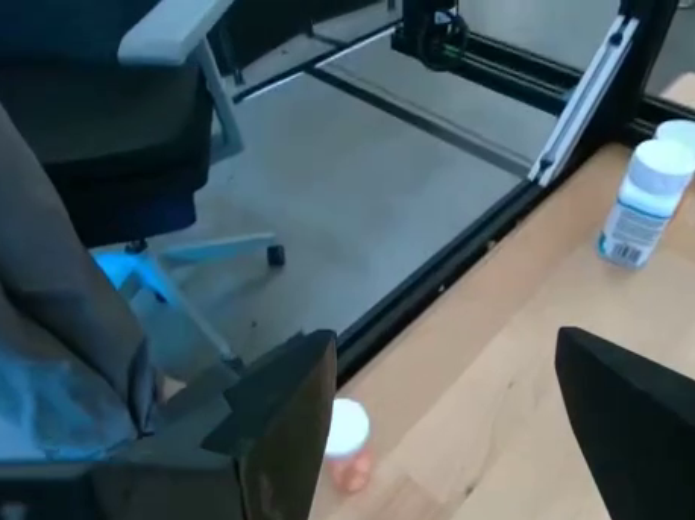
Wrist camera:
To hold on to the white medicine bottle at (663, 164) for as long as possible while panning, which way should the camera go, right or left?

right

If the robot collected items in top-down order as shown in the photo, which of the white cap at (351, 417) or the white medicine bottle at (663, 164) would be collected later?

the white cap

Once the picture is given a quarter turn to the left, is the white cap at (351, 417) positioned higher or lower than the white medicine bottle at (663, 164)?

lower

Assuming they are the same real size, which would fill less of this camera's frame, the pink bottle at (346, 446) or the white medicine bottle at (663, 164)?

the white medicine bottle

Reading the picture as a north-up map, is the pink bottle at (346, 446) further south than the white medicine bottle at (663, 164)?

yes

